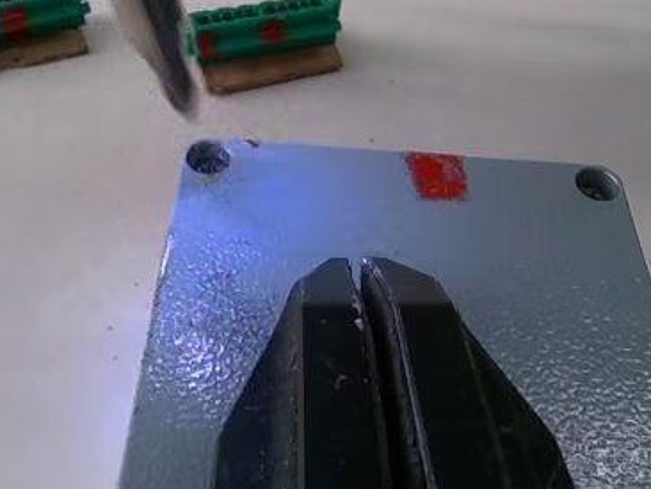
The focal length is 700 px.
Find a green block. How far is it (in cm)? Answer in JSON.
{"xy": [301, 20], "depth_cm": 21.2}
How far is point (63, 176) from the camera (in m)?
0.191
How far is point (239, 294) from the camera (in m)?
0.108
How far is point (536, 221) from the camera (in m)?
0.118
